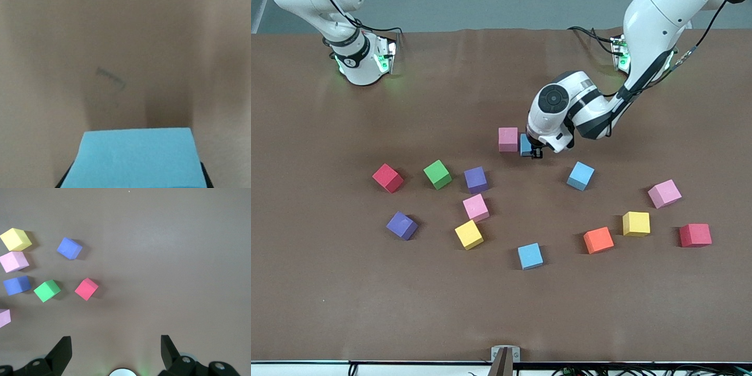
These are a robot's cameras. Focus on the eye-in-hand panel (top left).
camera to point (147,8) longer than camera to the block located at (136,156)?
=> yes
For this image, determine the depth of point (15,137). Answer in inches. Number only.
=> 8.7
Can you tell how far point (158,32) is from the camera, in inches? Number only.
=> 6.8
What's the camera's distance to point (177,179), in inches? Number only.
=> 4.8
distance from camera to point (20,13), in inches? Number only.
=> 7.7
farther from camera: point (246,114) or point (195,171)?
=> point (246,114)
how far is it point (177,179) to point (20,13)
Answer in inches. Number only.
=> 5.5
